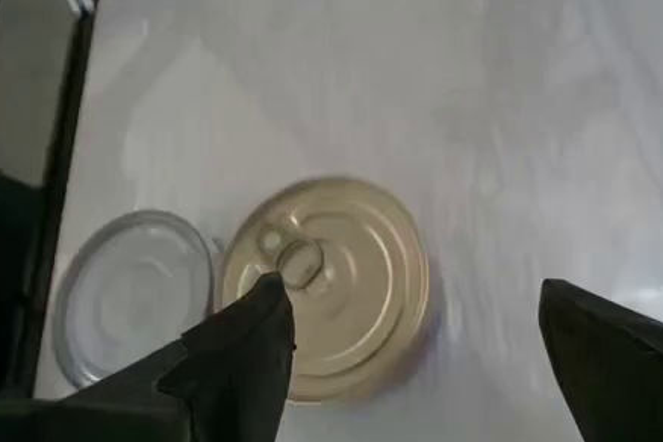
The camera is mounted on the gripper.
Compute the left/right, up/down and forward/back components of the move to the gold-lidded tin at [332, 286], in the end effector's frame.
left: 2.7 cm, then down: 3.4 cm, then forward: 6.4 cm
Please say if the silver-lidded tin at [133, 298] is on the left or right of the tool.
left
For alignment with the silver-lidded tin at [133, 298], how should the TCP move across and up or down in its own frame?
left: 12.0 cm, then down: 5.8 cm
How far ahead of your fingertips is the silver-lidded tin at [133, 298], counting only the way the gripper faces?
around 9.5 cm
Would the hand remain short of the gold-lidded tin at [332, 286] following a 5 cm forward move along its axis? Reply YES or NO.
YES
